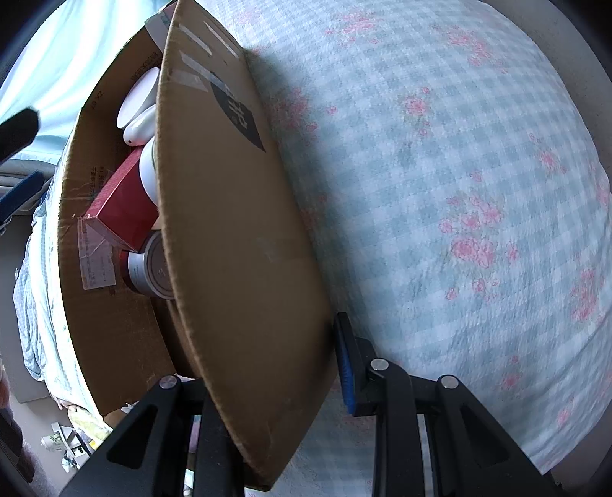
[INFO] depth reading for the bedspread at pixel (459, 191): 7 inches
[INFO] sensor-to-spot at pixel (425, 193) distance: 8 inches
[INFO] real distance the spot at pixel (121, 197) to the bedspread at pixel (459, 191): 13 inches
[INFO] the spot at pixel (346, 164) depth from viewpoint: 9 inches
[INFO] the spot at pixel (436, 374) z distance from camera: 7 inches
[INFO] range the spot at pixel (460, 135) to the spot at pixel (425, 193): 3 inches
